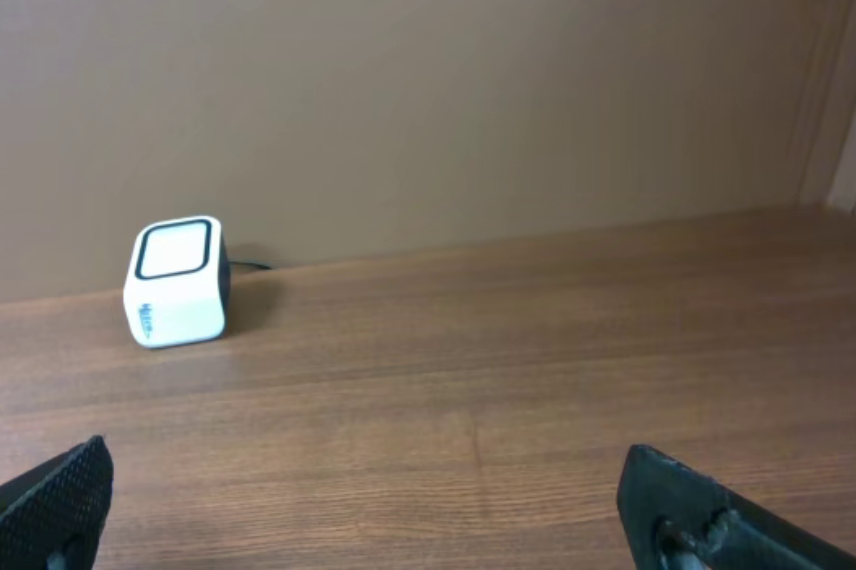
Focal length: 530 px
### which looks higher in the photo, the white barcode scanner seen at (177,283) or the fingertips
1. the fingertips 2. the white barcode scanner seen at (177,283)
2.

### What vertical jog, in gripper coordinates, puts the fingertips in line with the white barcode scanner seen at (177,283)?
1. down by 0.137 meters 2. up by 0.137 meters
1.

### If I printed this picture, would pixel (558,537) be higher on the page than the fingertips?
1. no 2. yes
1.

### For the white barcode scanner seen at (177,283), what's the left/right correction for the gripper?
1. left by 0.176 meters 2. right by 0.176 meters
1.

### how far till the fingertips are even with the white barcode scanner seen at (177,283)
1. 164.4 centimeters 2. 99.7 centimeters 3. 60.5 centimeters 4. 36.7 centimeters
4.

